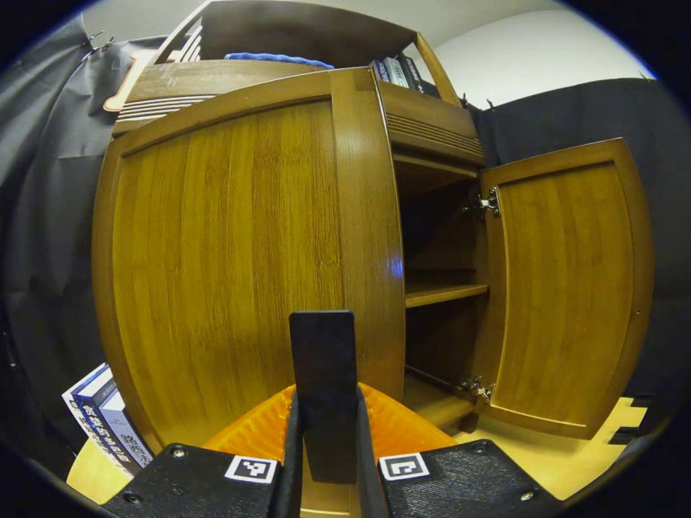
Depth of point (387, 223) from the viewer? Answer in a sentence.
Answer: It's about 160 mm away.
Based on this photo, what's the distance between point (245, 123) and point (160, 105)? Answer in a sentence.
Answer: I'd say 160 mm.
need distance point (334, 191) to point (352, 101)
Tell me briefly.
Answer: Straight line: 80 mm.
